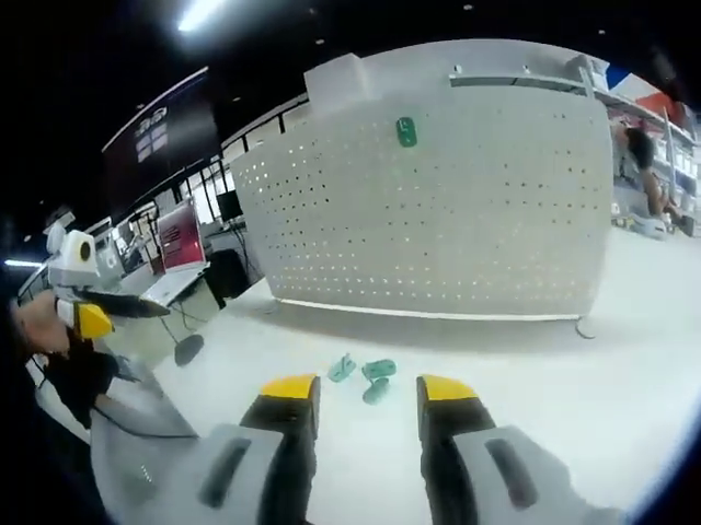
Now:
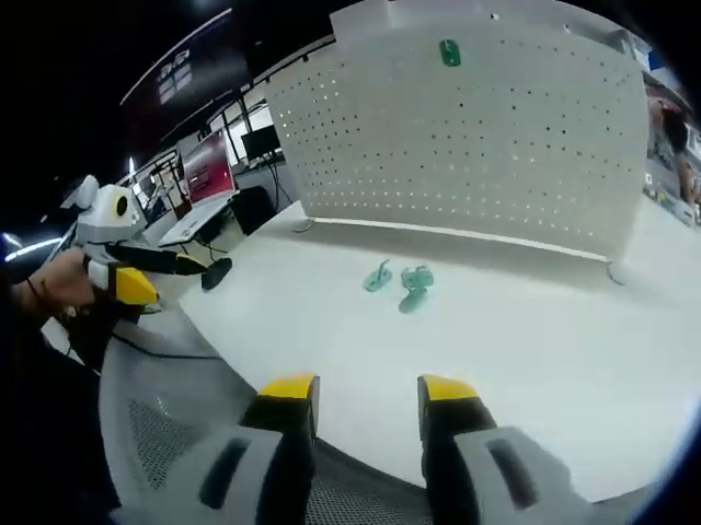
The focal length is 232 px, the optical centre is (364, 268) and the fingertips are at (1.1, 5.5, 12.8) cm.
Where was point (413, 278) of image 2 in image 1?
[375, 368]
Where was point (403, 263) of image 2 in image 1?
[366, 352]
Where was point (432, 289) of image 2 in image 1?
[394, 379]
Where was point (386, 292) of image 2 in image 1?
[349, 383]
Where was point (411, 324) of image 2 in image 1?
[377, 414]
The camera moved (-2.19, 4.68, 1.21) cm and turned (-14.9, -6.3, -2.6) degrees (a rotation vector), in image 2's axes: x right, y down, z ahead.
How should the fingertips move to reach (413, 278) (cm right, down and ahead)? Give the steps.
Same point in image 1: (375, 368)
Lens distortion: too large to triangulate
Depth ≈ 33.1 cm
Right of the camera = (x - centre x) · depth / focal length = (413 - 364) · 33.1 / 232 = 7.0 cm
Down from the camera = (y - centre y) · depth / focal length = (278 - 268) · 33.1 / 232 = 1.4 cm
Offset = (right, down, depth) - fingertips = (7.0, 1.4, 33.1) - (1.1, 5.5, 12.8) = (5.9, -4.1, 20.3) cm
Between the fingers? no
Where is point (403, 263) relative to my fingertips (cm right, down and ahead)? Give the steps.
Same point in image 1: (366, 352)
Lens distortion: too large to triangulate
Depth ≈ 37.0 cm
Right of the camera = (x - centre x) · depth / focal length = (403 - 364) · 37.0 / 232 = 6.2 cm
Down from the camera = (y - centre y) · depth / focal length = (263 - 268) · 37.0 / 232 = -0.8 cm
Offset = (right, down, depth) - fingertips = (6.2, -0.8, 37.0) - (1.1, 5.5, 12.8) = (5.1, -6.3, 24.2) cm
Between the fingers? no
